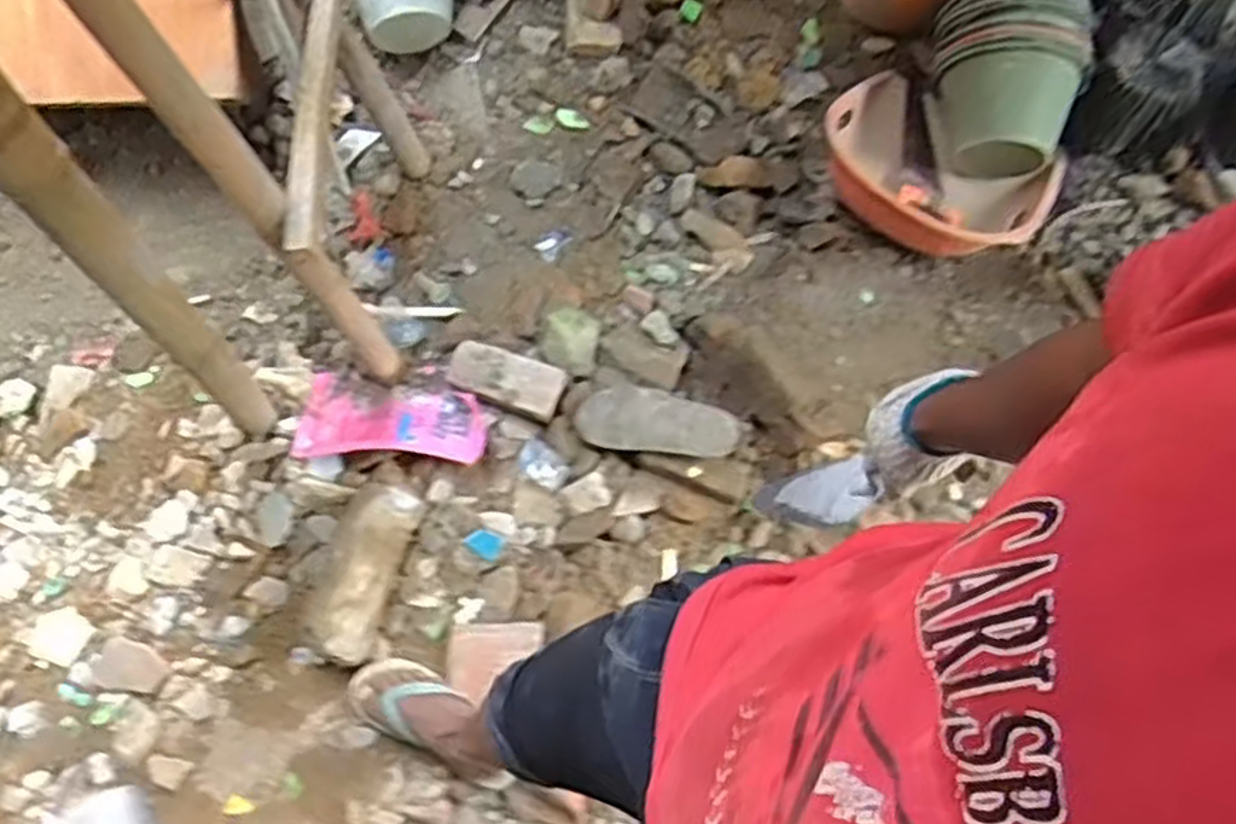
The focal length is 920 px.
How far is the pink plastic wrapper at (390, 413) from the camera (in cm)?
163.0
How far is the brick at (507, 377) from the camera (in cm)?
167.6
